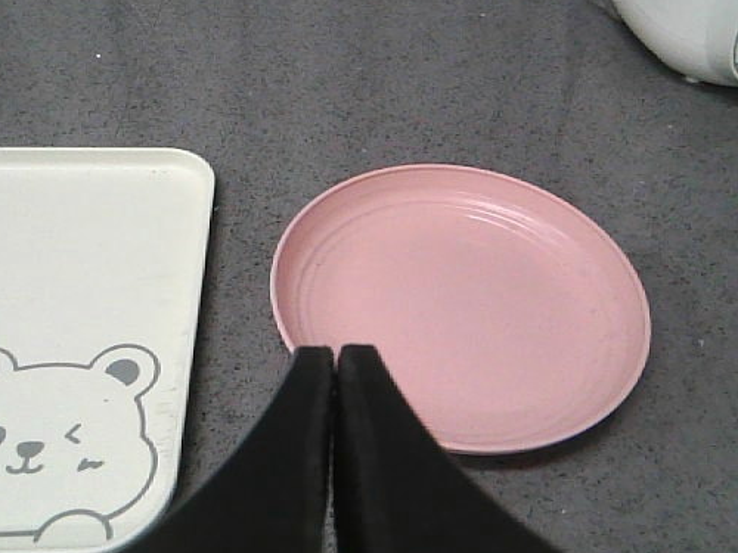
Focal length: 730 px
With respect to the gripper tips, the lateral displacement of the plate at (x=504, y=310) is 9.4 cm right.
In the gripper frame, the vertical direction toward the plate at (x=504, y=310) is down.
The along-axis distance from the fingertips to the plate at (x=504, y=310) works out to 25.7 cm.
